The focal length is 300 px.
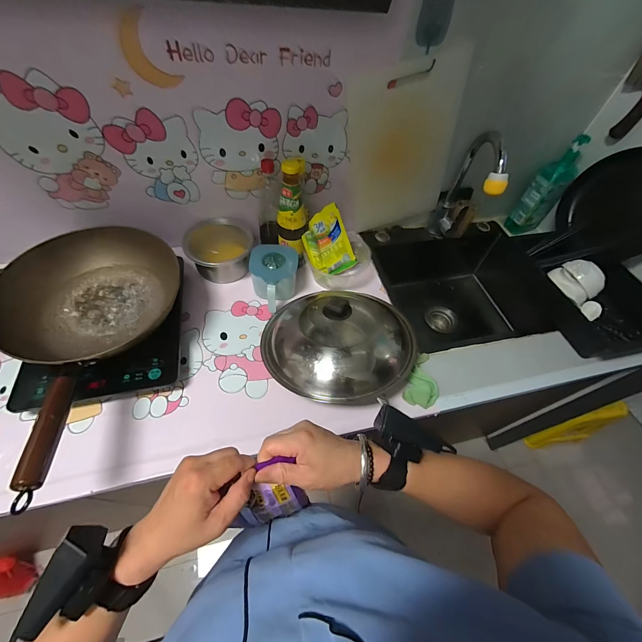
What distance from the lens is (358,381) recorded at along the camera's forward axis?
0.582 m

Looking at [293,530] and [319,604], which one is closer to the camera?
[319,604]

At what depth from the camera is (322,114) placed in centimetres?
62.7

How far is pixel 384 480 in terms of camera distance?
0.327 metres

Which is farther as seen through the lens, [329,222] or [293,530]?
[329,222]

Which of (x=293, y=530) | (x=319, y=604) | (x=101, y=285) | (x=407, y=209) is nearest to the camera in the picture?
(x=319, y=604)

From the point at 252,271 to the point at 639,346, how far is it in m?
0.897

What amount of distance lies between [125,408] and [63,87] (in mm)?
568

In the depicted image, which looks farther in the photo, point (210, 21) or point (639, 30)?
point (639, 30)

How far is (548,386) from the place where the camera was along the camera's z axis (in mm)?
615

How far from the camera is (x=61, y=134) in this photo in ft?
1.812

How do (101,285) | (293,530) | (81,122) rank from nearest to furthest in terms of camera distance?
(293,530) → (81,122) → (101,285)

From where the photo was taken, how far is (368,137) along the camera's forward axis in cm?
67.3

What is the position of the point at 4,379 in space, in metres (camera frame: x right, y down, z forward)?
(-0.610, 0.113, 0.571)

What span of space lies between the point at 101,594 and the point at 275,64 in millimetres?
756

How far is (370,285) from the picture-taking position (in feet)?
2.547

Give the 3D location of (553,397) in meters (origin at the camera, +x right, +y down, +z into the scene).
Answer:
(0.791, 0.261, 1.011)

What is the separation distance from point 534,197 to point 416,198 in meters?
0.335

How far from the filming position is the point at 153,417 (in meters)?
0.553

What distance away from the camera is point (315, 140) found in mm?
664

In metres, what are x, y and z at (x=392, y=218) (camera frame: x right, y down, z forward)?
(0.209, -0.297, 0.864)

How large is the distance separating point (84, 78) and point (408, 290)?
0.991m

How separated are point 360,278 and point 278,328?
26.8 cm
